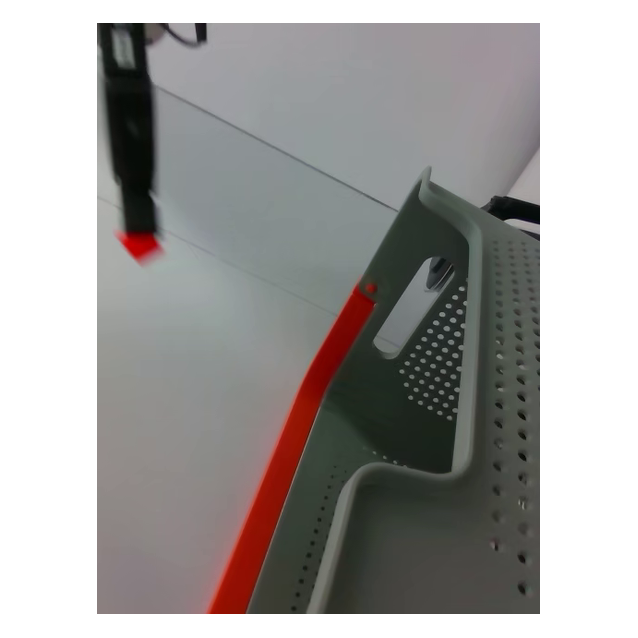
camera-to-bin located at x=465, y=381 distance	22.4 cm
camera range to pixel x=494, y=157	90.2 cm
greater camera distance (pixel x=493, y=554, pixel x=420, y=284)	pixel x=420, y=284
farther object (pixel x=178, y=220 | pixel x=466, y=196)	pixel x=466, y=196
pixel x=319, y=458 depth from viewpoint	47.8 cm
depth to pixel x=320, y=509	44.9 cm
